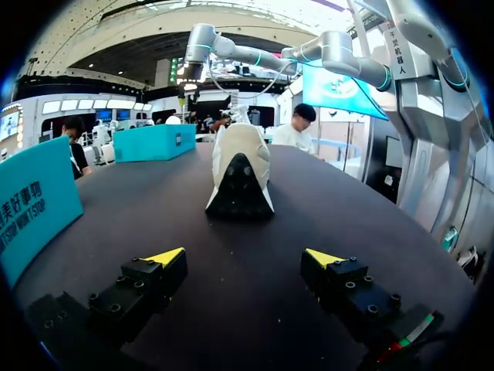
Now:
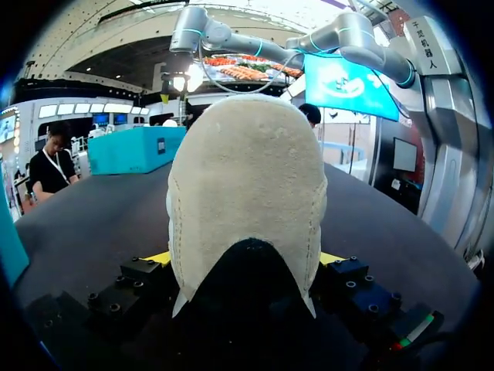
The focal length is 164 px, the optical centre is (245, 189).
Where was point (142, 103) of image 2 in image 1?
[144, 99]
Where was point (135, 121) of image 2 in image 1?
[137, 117]
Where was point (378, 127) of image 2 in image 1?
[371, 126]
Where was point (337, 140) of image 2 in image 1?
[336, 138]
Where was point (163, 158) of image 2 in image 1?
[179, 149]
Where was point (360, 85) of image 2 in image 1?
[354, 86]
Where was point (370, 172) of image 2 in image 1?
[364, 169]
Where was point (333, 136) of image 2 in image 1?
[332, 134]
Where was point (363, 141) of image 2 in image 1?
[358, 139]
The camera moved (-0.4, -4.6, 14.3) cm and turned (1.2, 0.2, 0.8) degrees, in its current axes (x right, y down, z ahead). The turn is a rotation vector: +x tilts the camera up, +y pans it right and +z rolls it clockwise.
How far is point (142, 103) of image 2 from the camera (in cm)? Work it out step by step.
Match in image 1: (144, 99)
Lens distortion: too large to triangulate
Estimated depth ≈ 590.0 cm
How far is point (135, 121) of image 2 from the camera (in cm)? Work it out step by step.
Match in image 1: (137, 117)
Lens distortion: too large to triangulate
Estimated depth ≈ 546.0 cm
